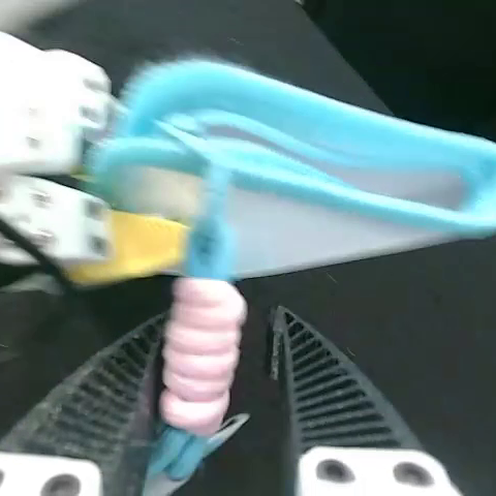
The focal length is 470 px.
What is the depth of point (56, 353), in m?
0.266
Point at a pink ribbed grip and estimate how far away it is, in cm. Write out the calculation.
Location: (203, 331)
Opposite edges: (163, 350), (237, 362)
Span in the image = sqrt((237 - 163)^2 + (362 - 350)^2) = 75 px
True span ≈ 1.9 cm
Distance = focal length * true span / span in the image = 470 * 1.9 / 75 = 11.9 cm
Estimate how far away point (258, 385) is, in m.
0.296
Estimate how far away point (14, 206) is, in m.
0.122
